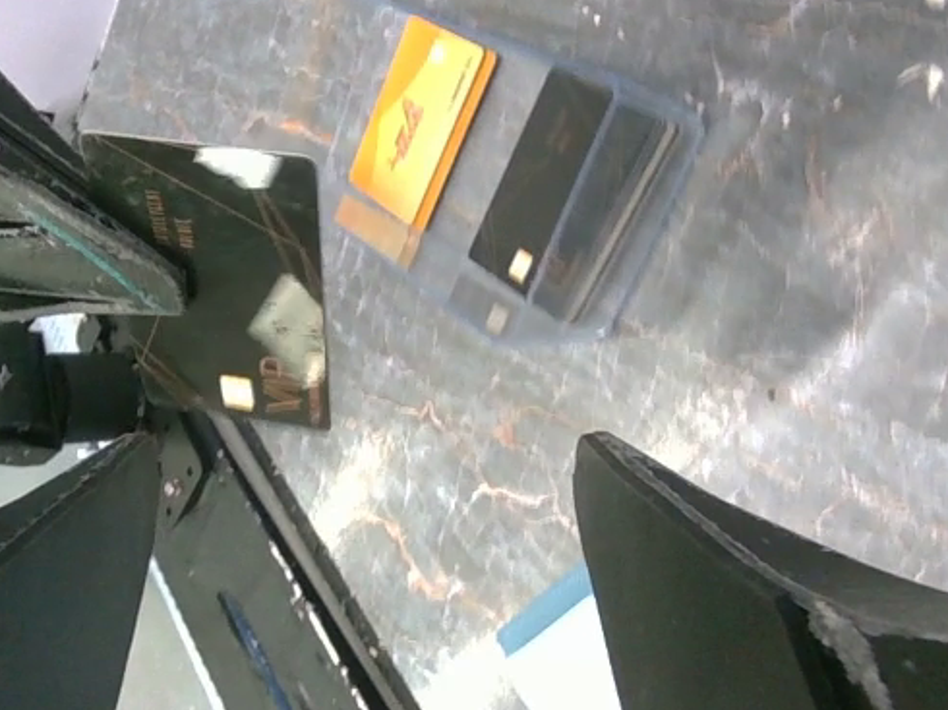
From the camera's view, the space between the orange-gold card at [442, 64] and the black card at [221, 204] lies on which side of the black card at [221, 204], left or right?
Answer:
right
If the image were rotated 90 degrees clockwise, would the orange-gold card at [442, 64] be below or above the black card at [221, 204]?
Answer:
below
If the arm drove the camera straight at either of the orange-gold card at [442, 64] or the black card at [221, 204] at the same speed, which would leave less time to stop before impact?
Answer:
the black card
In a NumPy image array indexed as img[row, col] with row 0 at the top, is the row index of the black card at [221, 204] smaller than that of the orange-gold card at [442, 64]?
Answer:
no
